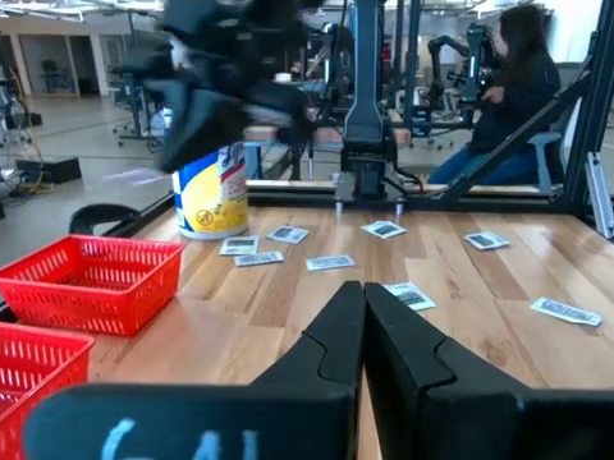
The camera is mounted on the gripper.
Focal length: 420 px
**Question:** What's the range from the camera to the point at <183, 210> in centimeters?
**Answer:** 62.9cm.

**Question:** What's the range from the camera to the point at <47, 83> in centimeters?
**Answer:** 479.6cm.

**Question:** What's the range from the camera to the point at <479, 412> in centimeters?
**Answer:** 4.4cm.

